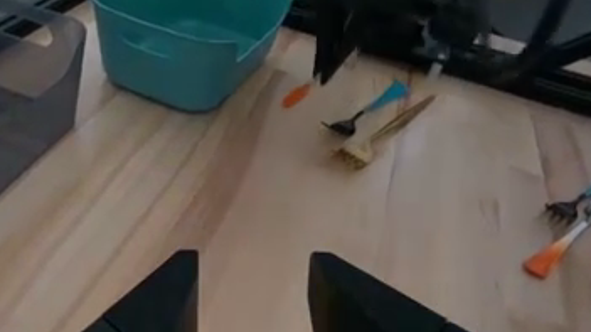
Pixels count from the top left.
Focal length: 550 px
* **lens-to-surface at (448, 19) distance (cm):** 40
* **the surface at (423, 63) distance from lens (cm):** 68
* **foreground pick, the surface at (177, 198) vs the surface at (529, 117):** surface at (177, 198)
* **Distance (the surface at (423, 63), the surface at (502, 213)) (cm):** 25
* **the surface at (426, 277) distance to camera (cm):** 40
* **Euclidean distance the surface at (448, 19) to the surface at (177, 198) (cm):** 23
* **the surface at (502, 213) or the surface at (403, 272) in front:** surface at (403, 272)
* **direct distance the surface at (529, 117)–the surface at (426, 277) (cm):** 33
